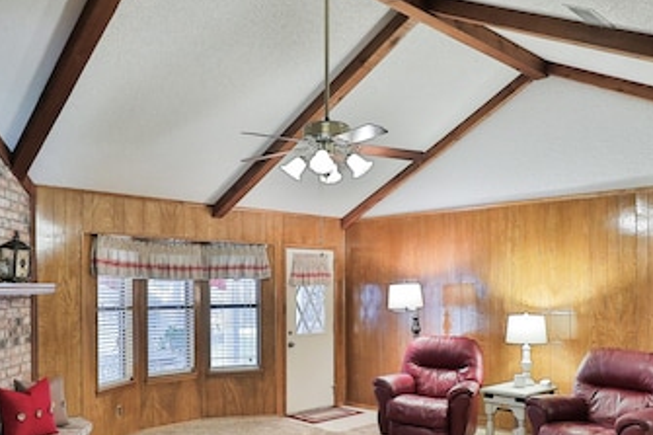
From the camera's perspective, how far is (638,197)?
16.8 ft

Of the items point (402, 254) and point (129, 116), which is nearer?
point (129, 116)

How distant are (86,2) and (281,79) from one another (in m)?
1.55

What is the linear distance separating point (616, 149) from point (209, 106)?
337cm

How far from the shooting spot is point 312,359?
7.02 metres

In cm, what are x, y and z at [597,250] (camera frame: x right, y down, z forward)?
(241, 31, 532)

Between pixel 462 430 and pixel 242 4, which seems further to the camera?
pixel 462 430

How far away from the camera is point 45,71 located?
4.03 meters

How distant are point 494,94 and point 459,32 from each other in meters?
1.41

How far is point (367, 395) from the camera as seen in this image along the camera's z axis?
7.09 metres

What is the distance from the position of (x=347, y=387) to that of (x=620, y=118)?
14.1 ft

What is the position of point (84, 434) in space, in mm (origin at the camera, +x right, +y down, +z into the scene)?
(-1878, 1689, 4505)

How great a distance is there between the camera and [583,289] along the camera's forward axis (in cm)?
536

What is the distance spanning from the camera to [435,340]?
5843 mm

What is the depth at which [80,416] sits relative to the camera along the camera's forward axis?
510 centimetres

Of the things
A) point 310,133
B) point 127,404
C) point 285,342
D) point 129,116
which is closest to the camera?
point 310,133

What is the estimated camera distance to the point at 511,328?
5.25 meters

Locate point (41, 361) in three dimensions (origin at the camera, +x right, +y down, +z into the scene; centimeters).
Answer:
(-234, 120, 483)

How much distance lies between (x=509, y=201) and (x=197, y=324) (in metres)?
3.47

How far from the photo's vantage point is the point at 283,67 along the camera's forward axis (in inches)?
181

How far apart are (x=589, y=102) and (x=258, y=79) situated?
274 cm

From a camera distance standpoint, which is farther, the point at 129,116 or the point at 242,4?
the point at 129,116

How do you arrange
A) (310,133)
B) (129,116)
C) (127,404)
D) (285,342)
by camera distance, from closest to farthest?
(310,133)
(129,116)
(127,404)
(285,342)
